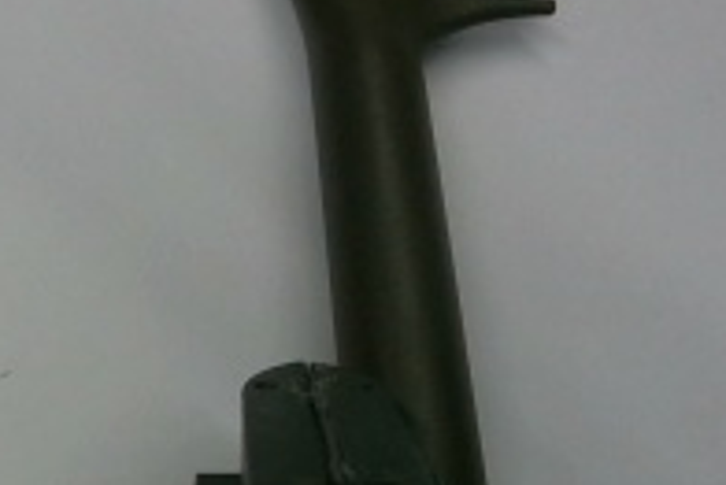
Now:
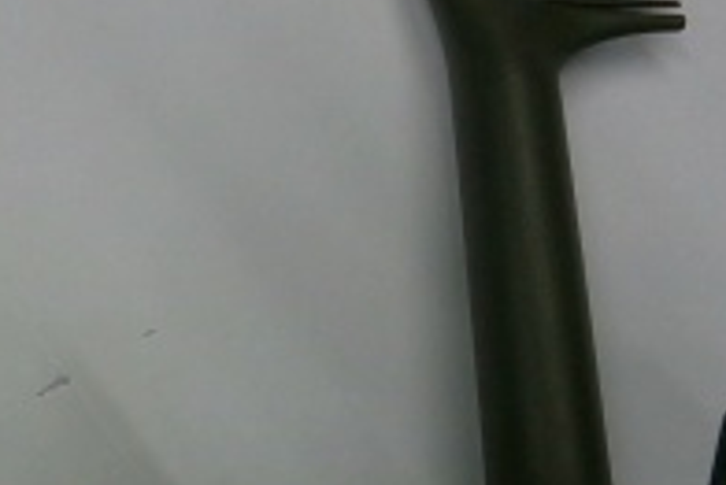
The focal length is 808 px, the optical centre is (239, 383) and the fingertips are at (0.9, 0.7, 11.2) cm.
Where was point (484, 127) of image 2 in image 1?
[348, 115]
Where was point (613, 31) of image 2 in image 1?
[480, 15]
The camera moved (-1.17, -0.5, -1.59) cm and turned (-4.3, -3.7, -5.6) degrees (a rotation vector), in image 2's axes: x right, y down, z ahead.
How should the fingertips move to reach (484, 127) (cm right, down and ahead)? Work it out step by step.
In image 1: (348, 115)
Lens distortion: small
Without the rotation = (348, 115) rotated by (4.3, 3.7, 5.6) degrees = (435, 57)
Disparity in y = 57 − 127 = -70 px
Pixels from centre = 57 − 383 = -326 px
Depth = (focal length × move down − pixels from centre × move ahead) / disparity = (808 × (-0.5) − (-326) × (-1.59)) / (-70) = (-404 − 518.34) / (-70) = -922.34 / (-70) = 13.2 cm
Right of the camera = (x − centre x) × depth / focal length = (484 − 239) × 13.2 / 808 = 4.0 cm
Down from the camera = (y − centre y) × depth / focal length = (127 − 383) × 13.2 / 808 = -4.2 cm
Offset = (right, down, depth) − fingertips = (4.0, -4.2, 13.2) − (0.9, 0.7, 11.2) = (3.1, -4.9, 2.0) cm
Between the fingers? no
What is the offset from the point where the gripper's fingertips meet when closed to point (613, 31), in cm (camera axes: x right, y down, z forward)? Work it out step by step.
In image 1: (480, 15)
Lens distortion: small
Without the rotation = (480, 15) rotated by (4.3, 3.7, 5.6) degrees = (589, -41)
Disparity in y = -41 − 31 = -72 px
Pixels from centre = -41 − 383 = -424 px
Depth = (focal length × move down − pixels from centre × move ahead) / disparity = (808 × (-0.5) − (-424) × (-1.59)) / (-72) = (-404 − 674.16) / (-72) = -1078.16 / (-72) = 15.0 cm
Right of the camera = (x − centre x) × depth / focal length = (613 − 239) × 15.0 / 808 = 6.9 cm
Down from the camera = (y − centre y) × depth / focal length = (31 − 383) × 15.0 / 808 = -6.5 cm
Offset = (right, down, depth) − fingertips = (6.9, -6.5, 15.0) − (0.9, 0.7, 11.2) = (6.0, -7.2, 3.8) cm
Between the fingers? no
